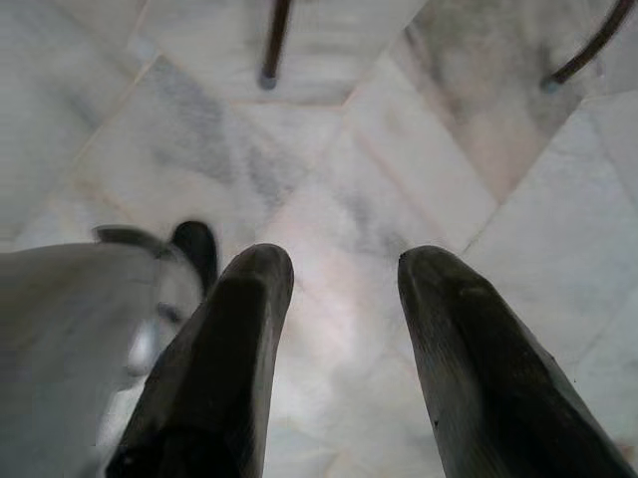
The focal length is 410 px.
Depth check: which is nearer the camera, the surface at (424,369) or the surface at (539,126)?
the surface at (424,369)
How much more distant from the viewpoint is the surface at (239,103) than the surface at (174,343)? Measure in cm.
about 52.9 centimeters
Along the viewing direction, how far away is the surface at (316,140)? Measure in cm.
about 61.9 centimeters
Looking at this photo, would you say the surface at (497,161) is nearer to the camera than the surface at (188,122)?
no
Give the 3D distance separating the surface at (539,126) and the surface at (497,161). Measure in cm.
about 9.6 centimeters
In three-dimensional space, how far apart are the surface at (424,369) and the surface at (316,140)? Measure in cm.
about 56.3 centimeters
